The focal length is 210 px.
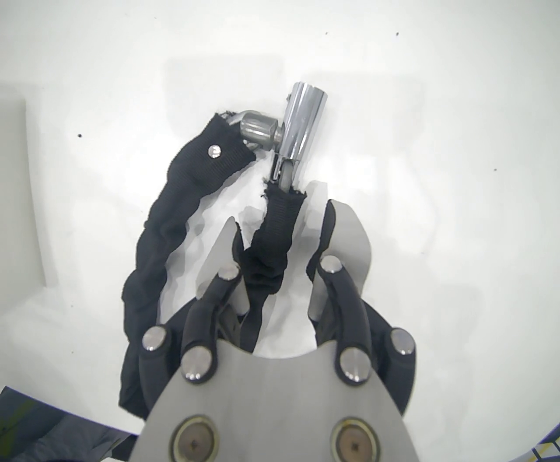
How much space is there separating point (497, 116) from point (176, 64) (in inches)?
7.08

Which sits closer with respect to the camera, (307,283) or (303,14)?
(303,14)

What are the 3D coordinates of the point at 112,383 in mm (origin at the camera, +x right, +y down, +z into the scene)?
(-180, 173, 206)

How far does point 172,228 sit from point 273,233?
59 mm

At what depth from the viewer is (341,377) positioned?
2.14 inches

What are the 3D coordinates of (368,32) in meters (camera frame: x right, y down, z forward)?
(0.045, -0.096, 0.100)

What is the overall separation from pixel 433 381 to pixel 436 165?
0.183 m

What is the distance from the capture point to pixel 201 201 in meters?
0.135

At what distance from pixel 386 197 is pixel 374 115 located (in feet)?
0.154

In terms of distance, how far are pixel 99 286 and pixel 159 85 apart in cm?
16.0

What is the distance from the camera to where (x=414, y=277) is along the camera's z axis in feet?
0.460

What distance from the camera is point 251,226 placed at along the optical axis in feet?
0.451

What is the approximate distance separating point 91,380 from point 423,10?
412mm

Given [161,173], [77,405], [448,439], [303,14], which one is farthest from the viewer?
[77,405]

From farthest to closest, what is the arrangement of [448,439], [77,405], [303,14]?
[77,405] > [448,439] > [303,14]

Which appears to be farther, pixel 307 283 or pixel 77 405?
pixel 77 405

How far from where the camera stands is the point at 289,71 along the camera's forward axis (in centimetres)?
10.8

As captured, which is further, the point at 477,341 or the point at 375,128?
the point at 477,341

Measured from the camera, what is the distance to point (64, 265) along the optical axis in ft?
0.525

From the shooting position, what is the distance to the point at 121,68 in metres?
0.112

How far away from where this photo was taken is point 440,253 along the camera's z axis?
133 millimetres

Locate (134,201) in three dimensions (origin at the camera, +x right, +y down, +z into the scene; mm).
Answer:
(-98, -15, 138)

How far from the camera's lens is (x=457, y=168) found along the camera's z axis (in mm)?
117
